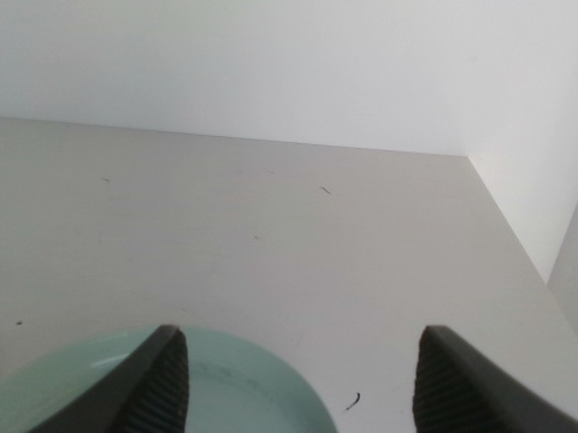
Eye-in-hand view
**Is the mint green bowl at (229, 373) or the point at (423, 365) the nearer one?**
The point at (423, 365)

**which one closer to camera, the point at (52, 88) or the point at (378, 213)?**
The point at (378, 213)

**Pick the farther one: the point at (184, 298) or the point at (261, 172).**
The point at (261, 172)

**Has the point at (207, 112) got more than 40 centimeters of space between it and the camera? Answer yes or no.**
Yes

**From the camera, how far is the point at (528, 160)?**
62.8 centimeters

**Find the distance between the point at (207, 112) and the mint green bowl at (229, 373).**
35.9 centimeters

